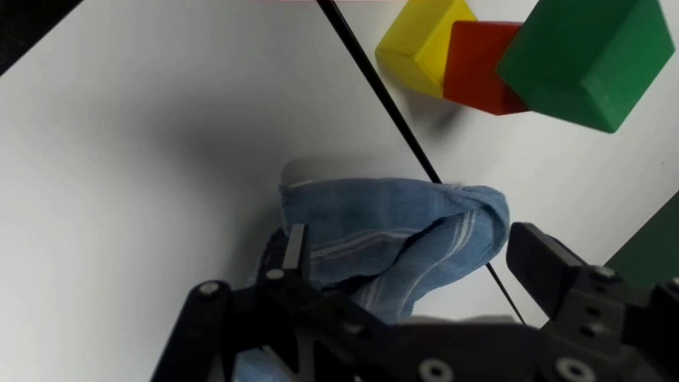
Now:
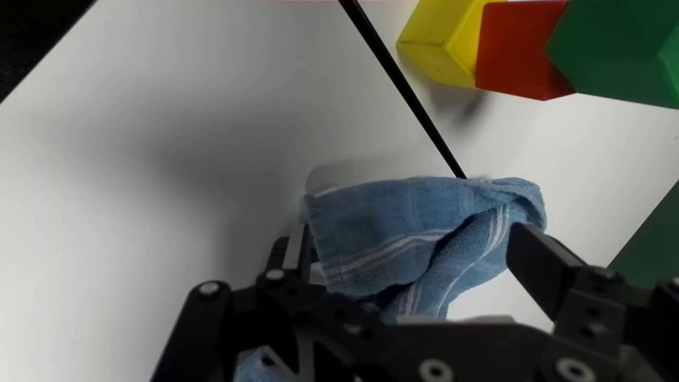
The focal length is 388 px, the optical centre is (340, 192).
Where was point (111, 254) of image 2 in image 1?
[97, 223]
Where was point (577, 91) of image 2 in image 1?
[531, 109]
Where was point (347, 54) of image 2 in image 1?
[328, 58]
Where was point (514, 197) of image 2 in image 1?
[481, 204]
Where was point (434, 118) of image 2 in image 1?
[411, 124]
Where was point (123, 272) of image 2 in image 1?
[107, 241]
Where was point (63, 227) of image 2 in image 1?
[56, 195]
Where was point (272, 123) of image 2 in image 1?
[254, 116]
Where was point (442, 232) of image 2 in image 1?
[411, 231]
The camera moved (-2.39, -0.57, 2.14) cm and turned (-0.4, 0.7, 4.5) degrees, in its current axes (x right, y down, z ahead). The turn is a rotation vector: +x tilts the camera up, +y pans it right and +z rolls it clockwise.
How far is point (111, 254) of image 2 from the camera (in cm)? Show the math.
Match in image 1: (97, 223)
Lens distortion: small
With the camera's turn undone = (97, 223) rotated by (0.4, -0.7, -4.5) degrees = (94, 240)
Parallax in x = 94 - 111 = -17 px
Pixels from centre = 94 - 340 = -246 px
Depth = (focal length * move right - pixels from centre * move ahead) / parallax = (388 * (-2.39) - (-246) * 2.14) / (-17) = (-927.32 - (-526.44)) / (-17) = -400.88 / (-17) = 23.6 cm
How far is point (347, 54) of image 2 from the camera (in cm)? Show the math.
Match in image 1: (328, 58)
Lens distortion: small
With the camera's turn undone = (328, 58) rotated by (0.4, -0.7, -4.5) degrees = (313, 56)
Parallax in x = 313 - 347 = -34 px
Pixels from centre = 313 - 340 = -27 px
Depth = (focal length * move right - pixels from centre * move ahead) / parallax = (388 * (-2.39) - (-27) * 2.14) / (-34) = (-927.32 - (-57.78)) / (-34) = -869.54 / (-34) = 25.6 cm
